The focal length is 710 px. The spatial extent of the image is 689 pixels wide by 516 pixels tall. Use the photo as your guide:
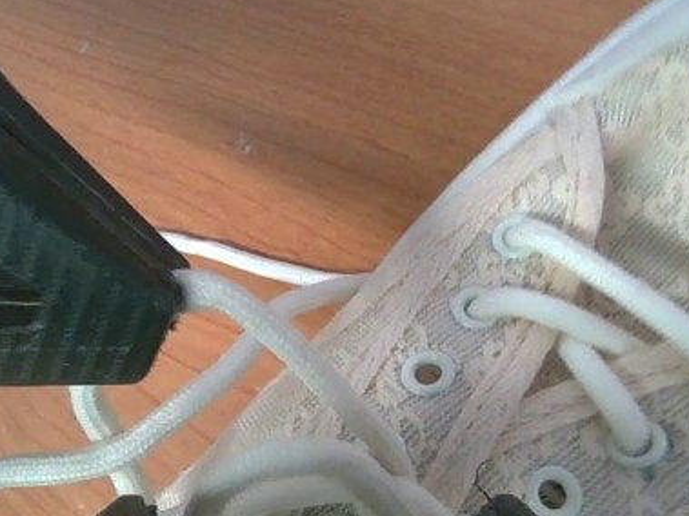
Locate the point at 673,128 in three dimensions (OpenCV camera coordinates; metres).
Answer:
(0.061, -0.024, 0.135)

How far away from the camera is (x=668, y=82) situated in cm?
13.2

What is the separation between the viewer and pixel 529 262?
0.127 metres

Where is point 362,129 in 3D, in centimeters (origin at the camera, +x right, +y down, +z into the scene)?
(0.5, -3.7, 20.8)

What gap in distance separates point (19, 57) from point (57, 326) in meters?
0.233

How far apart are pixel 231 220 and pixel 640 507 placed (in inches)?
5.57

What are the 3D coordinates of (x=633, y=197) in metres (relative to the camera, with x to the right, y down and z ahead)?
(0.056, -0.012, 0.141)

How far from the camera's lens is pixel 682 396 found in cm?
11.4

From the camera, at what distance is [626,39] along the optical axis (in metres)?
0.136

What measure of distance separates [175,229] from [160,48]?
7.1cm

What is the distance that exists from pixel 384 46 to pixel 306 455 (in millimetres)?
145

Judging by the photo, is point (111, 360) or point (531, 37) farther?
point (531, 37)

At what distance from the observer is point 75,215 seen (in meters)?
0.082

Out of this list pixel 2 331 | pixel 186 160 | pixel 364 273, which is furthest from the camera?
pixel 186 160

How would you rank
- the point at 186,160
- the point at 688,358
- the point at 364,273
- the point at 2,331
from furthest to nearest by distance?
the point at 186,160, the point at 364,273, the point at 688,358, the point at 2,331

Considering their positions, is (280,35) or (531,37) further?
(280,35)

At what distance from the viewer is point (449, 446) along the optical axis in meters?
0.114

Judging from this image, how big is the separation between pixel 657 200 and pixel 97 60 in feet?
0.668

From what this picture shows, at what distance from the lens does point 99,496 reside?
20.3 centimetres

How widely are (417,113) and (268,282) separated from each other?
0.064m

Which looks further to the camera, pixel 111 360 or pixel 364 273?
pixel 364 273

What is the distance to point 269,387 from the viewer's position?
13.4cm

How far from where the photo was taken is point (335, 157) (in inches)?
8.23
